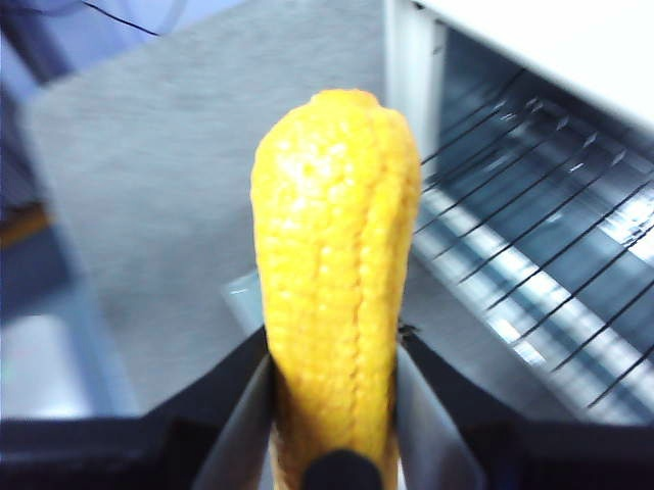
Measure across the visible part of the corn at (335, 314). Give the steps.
True size ≈ 7.8 cm
Endpoints: (335, 90), (335, 448)
Size in the image = 448 - 90 = 358 px
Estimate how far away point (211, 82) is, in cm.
56.0
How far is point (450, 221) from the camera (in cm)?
34.9
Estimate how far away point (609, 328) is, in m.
0.31
